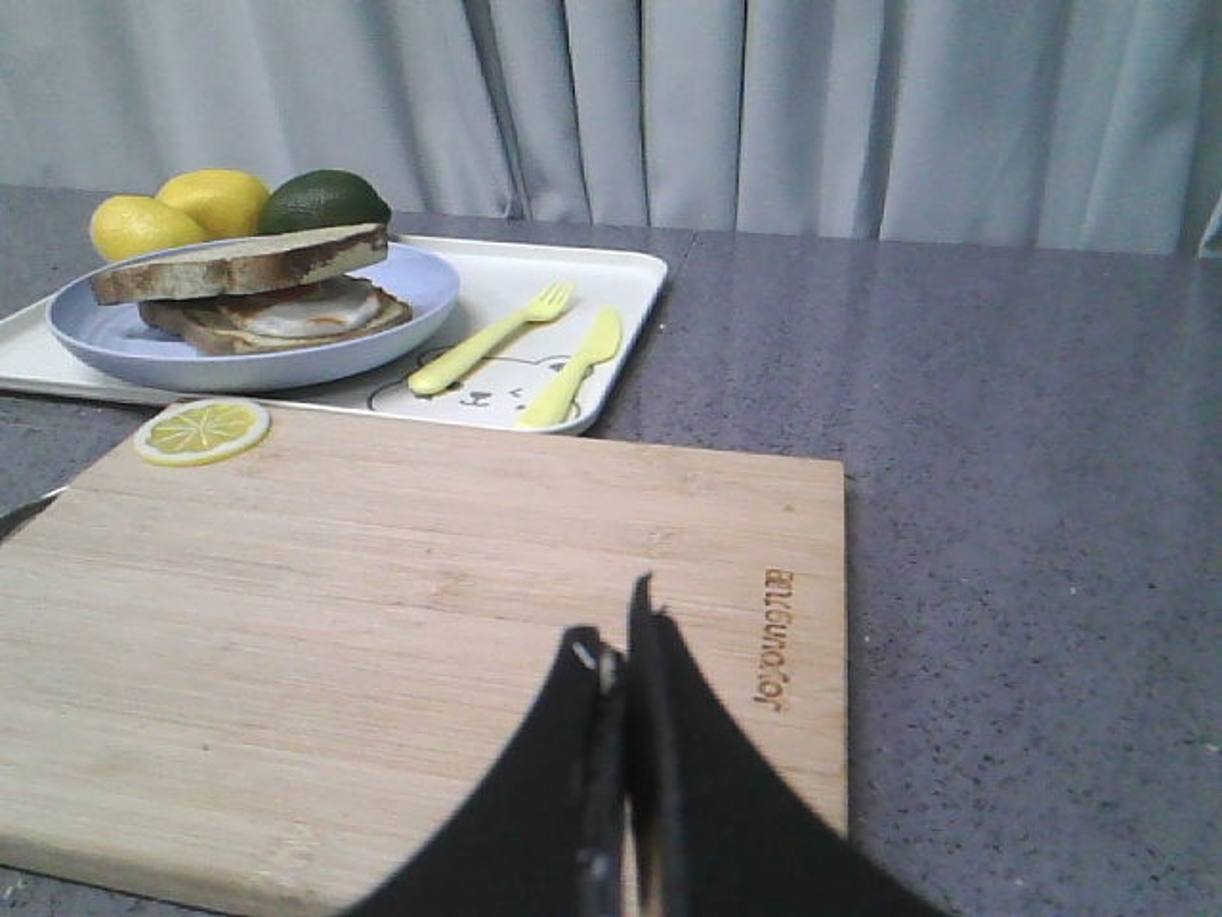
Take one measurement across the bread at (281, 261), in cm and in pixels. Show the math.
Actual size ≈ 16.4 cm
Opposite edges: (93, 287), (386, 247)
Size in the image = √((386 - 93)² + (287 - 247)²) = 296 px
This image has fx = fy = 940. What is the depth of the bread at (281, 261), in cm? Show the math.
Depth = focal length × actual size / size in the image = 940 × 16.4 / 296 = 52.1 cm
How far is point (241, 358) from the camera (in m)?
0.46
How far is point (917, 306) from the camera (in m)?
0.62
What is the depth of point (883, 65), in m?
0.68
